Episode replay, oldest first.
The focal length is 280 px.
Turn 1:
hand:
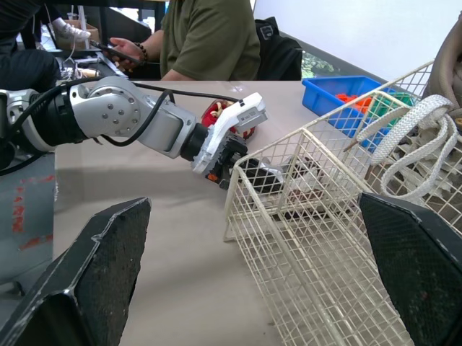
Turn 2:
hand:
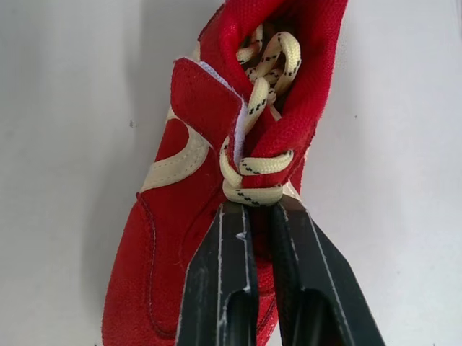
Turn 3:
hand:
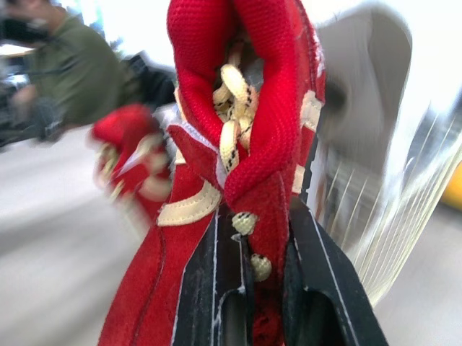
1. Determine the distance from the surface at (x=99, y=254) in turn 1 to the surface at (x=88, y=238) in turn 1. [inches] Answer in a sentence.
The distance is about 0.2 inches.
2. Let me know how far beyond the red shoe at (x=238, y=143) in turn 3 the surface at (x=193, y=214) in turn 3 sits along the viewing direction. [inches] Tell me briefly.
Looks like 1.4 inches.
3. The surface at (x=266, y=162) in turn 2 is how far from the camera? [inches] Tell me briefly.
Depth: 3.0 inches.
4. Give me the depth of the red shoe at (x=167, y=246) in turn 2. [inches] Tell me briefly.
Somewhere near 4.0 inches.
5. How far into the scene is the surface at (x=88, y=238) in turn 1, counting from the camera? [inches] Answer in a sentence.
It's roughly 2.7 inches from the lens.
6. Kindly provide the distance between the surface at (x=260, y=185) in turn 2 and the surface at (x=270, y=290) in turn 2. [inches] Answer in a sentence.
That's roughly 1.2 inches.
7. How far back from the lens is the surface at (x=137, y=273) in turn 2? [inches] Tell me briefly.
4.1 inches, roughly.
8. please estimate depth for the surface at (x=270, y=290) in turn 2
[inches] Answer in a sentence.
The camera is 3.2 inches from the surface at (x=270, y=290) in turn 2.
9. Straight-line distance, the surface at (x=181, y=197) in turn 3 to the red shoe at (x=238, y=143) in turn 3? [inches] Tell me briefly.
Roughly 2.0 inches in a straight line.
